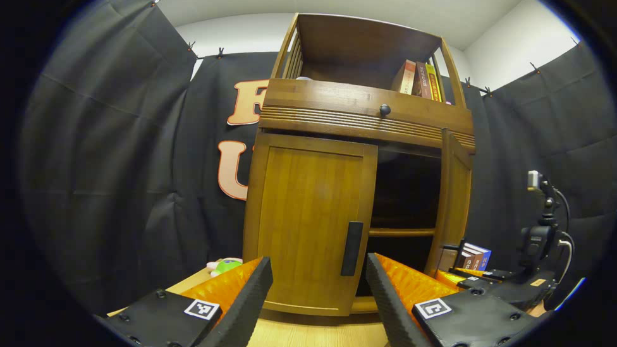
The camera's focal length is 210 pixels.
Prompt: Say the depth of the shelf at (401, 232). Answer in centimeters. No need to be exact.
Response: 43 cm

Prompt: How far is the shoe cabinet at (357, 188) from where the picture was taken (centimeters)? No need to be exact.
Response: 44 cm

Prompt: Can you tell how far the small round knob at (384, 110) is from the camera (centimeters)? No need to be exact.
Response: 41 cm

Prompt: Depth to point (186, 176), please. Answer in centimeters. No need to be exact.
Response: 96 cm

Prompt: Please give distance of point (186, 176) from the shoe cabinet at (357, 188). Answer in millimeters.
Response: 940 mm

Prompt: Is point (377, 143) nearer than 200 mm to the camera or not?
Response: nope

